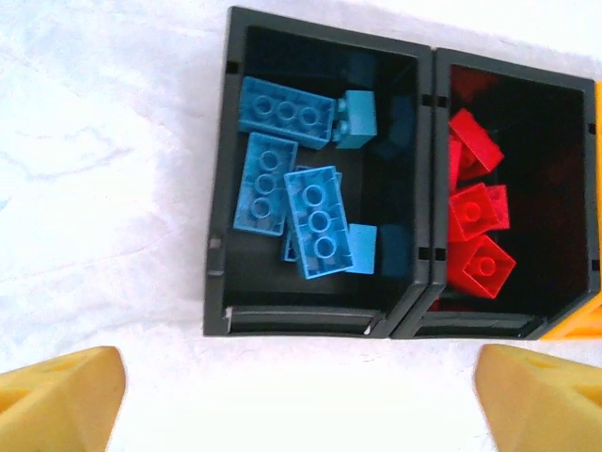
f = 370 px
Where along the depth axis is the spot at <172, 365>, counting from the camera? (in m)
0.244 m

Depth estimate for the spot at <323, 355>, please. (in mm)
266 mm

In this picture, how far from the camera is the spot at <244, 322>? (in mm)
223 mm

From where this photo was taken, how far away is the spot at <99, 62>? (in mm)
249 mm

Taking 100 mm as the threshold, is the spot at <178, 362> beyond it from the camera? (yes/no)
yes

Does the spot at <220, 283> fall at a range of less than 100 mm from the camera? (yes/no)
no

